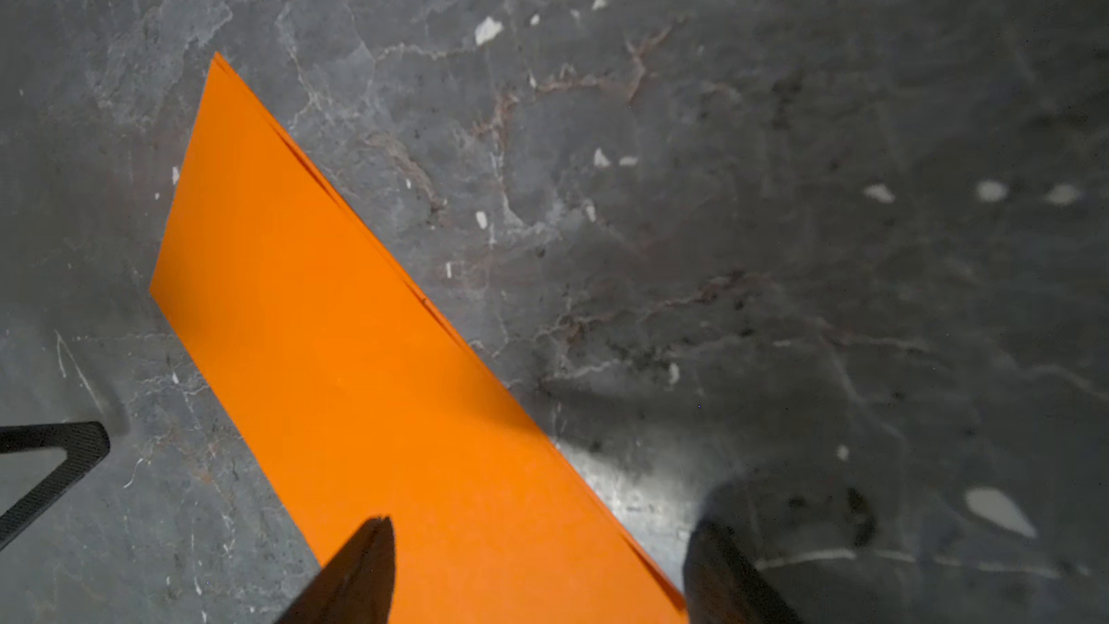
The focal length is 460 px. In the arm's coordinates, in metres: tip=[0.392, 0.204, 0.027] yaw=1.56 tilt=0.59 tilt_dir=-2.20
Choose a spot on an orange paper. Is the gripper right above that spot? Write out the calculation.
Orange paper: pixel (378, 420)
Where the gripper would land: (570, 497)
Offset right in the picture ~ -0.061 m
Offset up in the picture ~ 0.004 m
Picture right, in the arm's axes = (cos(yaw), sin(yaw)) = (cos(1.56), sin(1.56)) = (0.011, 1.000)
Picture up, in the arm's axes = (-sin(yaw), cos(yaw)) = (-1.000, 0.011)
Move = offset right * picture right + offset up * picture up = -0.061 * (0.011, 1.000) + 0.004 * (-1.000, 0.011) = (-0.005, -0.061) m
Target = tip + move = (0.392, 0.204) + (-0.005, -0.061) = (0.387, 0.143) m
Distance to move = sqrt((-0.005)**2 + (-0.061)**2) = 0.061 m
Lined up (within 0.02 m)? 0.061 >= 0.02, so no
